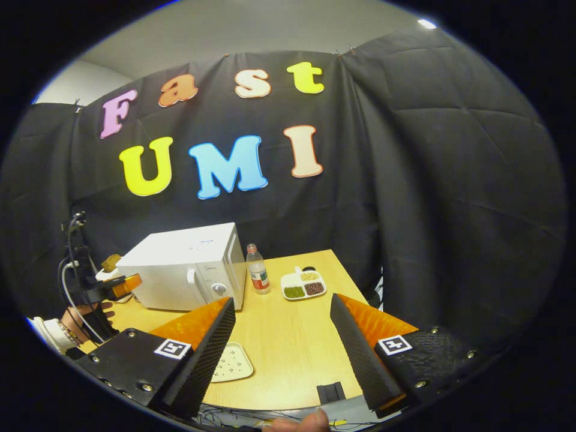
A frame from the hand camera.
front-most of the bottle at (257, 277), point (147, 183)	the bottle at (257, 277)
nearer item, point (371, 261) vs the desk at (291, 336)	the desk at (291, 336)
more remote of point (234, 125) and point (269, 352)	point (234, 125)
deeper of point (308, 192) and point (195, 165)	point (308, 192)
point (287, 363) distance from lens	35 cm
